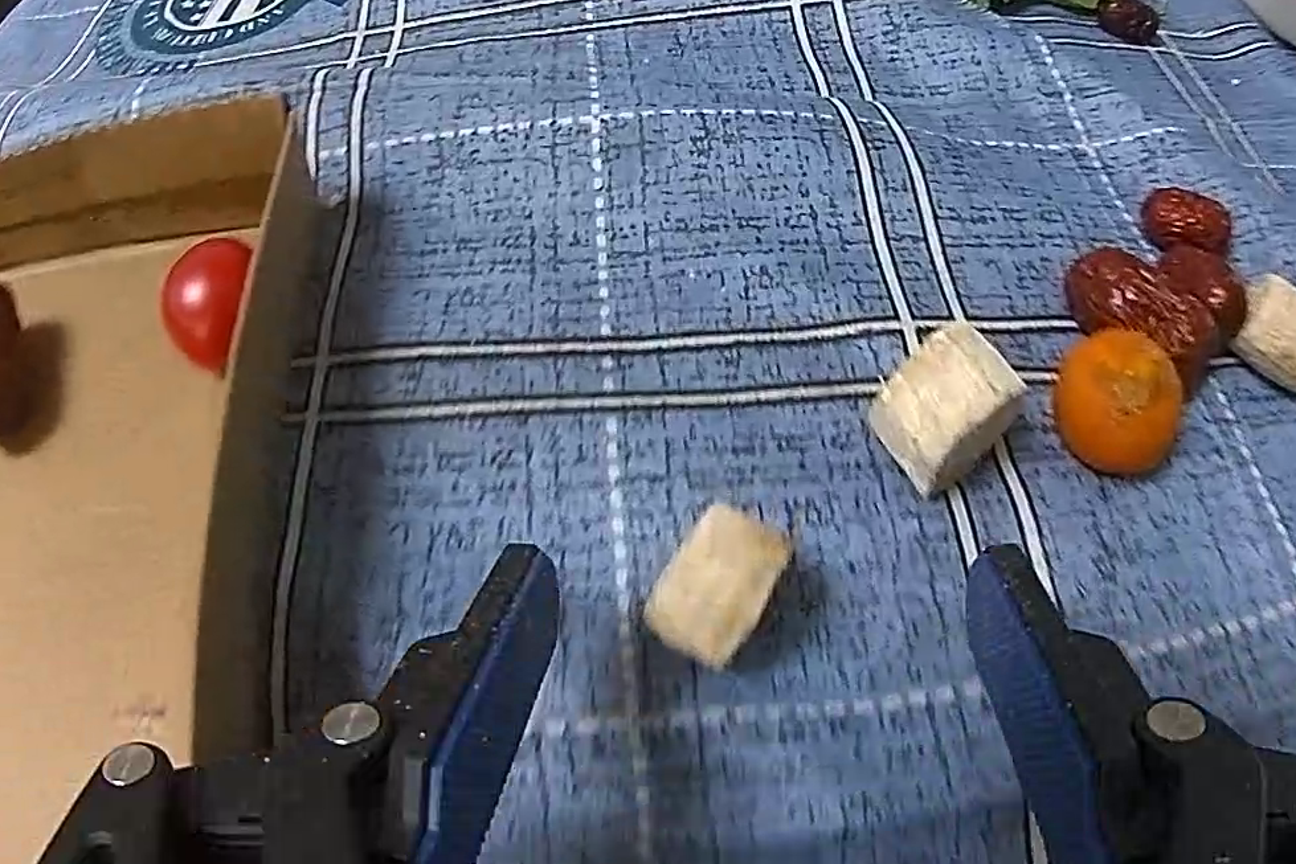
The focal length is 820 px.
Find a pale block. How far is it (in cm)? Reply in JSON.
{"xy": [719, 601], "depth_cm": 12.7}
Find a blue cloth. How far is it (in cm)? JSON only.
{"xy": [637, 91], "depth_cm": 23.1}
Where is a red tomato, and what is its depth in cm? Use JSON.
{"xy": [207, 299], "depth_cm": 14.9}
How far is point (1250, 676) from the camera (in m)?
0.146
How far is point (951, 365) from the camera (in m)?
0.156
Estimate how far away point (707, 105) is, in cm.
23.0
